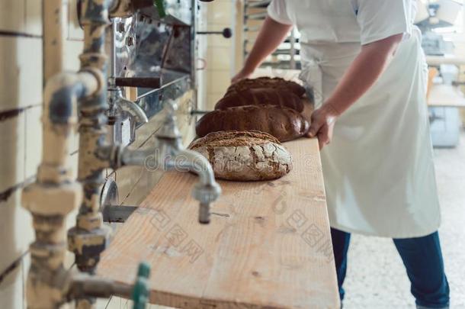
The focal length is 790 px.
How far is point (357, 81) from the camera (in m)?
2.41
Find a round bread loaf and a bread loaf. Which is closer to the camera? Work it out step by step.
Round bread loaf: at (244, 155), depth ≈ 194.8 cm
Bread loaf: at (255, 121), depth ≈ 228.4 cm
Compare the depths: 194.8 < 228.4
Closer to the camera: round bread loaf
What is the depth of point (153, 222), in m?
1.69
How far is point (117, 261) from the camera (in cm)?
155.0
